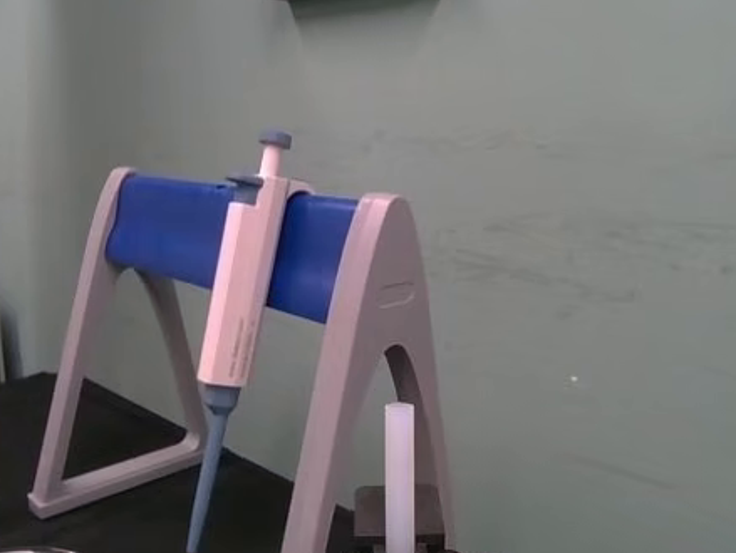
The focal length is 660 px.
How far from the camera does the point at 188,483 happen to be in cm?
57.8

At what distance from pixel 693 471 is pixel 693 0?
0.43 meters

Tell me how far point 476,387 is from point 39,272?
3.607 ft

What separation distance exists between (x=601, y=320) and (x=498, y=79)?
274 millimetres

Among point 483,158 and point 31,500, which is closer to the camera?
point 31,500

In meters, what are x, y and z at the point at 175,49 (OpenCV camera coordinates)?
(-0.307, -0.362, 1.037)

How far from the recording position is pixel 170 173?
108.9cm

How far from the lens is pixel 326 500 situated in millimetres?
332

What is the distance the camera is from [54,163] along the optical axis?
1335 mm

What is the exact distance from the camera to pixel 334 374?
334 mm

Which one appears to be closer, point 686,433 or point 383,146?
point 686,433

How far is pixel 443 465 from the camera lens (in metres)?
0.41

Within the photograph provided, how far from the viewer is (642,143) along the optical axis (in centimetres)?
62.1

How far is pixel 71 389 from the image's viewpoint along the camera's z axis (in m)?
0.51

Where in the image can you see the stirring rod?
(399, 480)

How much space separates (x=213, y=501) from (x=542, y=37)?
21.28 inches

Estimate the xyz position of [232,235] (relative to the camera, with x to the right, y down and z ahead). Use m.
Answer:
(-0.075, -0.023, 0.363)

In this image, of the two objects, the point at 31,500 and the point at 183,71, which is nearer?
the point at 31,500
